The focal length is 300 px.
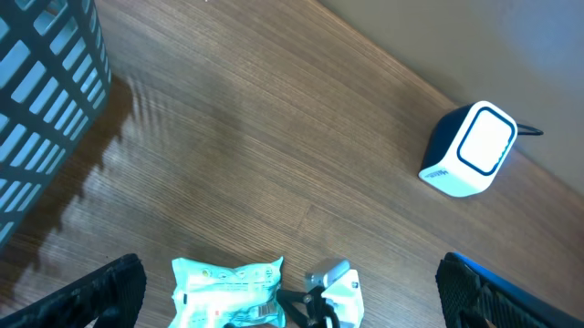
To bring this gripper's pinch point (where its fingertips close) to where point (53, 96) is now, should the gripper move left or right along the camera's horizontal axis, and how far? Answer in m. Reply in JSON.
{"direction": "left", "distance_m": 0.173}

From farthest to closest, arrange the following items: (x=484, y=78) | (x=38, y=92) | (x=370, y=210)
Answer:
(x=484, y=78) → (x=370, y=210) → (x=38, y=92)

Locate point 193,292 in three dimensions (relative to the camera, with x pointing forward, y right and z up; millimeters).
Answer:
(311, -105, -135)

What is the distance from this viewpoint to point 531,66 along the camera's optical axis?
398mm

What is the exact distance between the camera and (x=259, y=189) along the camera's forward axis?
14.76 inches

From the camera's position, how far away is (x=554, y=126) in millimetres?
464

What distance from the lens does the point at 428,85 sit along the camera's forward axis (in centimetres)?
49.6

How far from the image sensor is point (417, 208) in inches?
17.54

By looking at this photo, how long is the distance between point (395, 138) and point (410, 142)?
2.7cm

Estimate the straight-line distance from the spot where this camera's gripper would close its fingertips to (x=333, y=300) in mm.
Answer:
162

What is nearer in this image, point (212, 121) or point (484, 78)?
point (212, 121)

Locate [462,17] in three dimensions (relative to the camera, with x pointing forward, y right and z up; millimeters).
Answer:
(382, 220, 192)

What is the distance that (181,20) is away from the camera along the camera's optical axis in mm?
381

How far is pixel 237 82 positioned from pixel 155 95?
0.102m

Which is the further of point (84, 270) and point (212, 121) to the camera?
point (212, 121)

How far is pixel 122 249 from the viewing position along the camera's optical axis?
0.316m

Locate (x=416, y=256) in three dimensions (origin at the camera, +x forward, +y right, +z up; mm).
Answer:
(430, 179, -133)

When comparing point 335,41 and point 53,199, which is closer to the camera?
point 53,199

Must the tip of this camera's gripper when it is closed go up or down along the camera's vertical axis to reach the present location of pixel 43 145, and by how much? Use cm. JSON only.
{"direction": "up", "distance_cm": 4.9}

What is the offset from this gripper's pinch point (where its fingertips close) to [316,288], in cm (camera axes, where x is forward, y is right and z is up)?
(14.4, 1.9, -6.6)

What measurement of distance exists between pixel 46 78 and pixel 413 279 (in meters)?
0.463

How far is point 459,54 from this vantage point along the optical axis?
0.432 meters

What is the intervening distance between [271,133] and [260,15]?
17.5 cm

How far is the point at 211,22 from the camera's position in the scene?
0.394 metres

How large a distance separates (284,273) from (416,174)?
0.251m

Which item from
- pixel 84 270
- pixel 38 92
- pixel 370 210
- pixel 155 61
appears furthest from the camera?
pixel 370 210

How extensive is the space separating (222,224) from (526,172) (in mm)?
546
